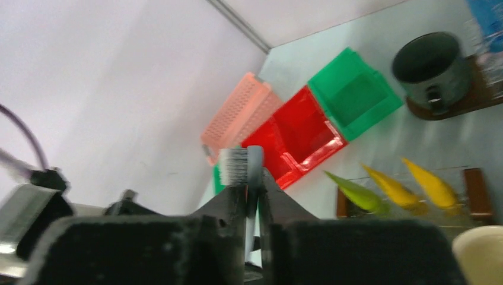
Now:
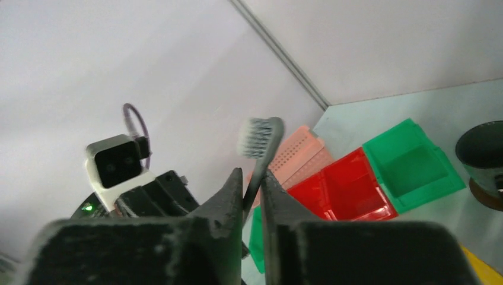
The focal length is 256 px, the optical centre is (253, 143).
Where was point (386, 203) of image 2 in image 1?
[336, 135]
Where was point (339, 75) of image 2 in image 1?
[275, 12]
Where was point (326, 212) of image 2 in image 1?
[283, 155]
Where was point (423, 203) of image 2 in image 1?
[369, 127]
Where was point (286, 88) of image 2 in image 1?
[224, 36]
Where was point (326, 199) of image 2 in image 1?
[280, 142]
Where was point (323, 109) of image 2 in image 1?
[266, 52]
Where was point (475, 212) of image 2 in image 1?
[412, 126]
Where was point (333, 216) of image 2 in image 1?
[290, 157]
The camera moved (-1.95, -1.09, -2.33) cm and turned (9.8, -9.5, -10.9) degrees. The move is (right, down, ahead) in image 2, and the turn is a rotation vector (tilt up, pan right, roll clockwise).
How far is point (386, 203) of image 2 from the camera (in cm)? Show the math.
In image 1: (336, 135)
Lens distortion: small
Without the rotation = (336, 135) rotated by (-9.8, 9.5, 10.9) degrees = (383, 202)
Disparity in x = 383 - 386 = -3 px, too small to triangulate
Depth ≈ 49.2 cm
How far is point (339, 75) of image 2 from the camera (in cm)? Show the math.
In image 1: (275, 12)
Lens distortion: small
Without the rotation = (275, 12) rotated by (-9.8, 9.5, 10.9) degrees = (335, 70)
Disparity in y = 70 - 75 = -5 px, too small to triangulate
Depth ≈ 88.3 cm
